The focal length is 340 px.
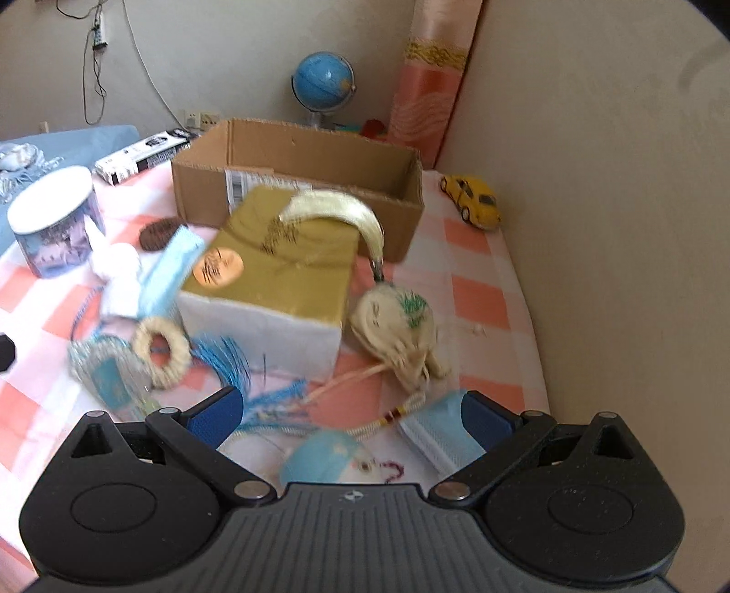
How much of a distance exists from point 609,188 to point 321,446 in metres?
0.277

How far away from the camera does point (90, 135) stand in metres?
0.610

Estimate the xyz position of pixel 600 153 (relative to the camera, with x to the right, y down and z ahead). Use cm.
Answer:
(21.2, -13.7, 21.2)

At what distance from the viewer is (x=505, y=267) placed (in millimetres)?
345

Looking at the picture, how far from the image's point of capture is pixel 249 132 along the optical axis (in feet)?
1.134

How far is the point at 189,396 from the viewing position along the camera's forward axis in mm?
189

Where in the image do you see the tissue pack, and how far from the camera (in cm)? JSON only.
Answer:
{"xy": [273, 283], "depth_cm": 18.2}

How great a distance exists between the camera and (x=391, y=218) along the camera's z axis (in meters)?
0.271

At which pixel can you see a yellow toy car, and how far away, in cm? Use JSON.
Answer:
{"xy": [471, 200], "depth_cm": 38.6}

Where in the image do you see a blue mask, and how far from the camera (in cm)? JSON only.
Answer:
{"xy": [438, 433], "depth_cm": 17.4}

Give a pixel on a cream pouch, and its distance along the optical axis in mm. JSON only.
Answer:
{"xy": [396, 328], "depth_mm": 225}

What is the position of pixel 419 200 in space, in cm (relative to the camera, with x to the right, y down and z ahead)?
(5.4, -9.5, 27.4)

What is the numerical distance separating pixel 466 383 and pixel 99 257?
297 mm

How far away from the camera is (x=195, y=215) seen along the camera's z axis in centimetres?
28.7

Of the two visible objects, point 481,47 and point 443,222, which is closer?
point 443,222

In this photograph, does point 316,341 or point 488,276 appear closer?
point 316,341

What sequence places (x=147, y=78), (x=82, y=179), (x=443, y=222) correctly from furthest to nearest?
1. (x=147, y=78)
2. (x=443, y=222)
3. (x=82, y=179)

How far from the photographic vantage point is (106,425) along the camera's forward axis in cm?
6.9

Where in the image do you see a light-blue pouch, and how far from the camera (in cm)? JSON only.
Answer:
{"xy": [329, 461], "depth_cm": 13.7}

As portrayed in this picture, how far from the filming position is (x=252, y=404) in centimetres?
19.3

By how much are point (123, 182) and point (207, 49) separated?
1.048m

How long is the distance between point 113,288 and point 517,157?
46.5 cm
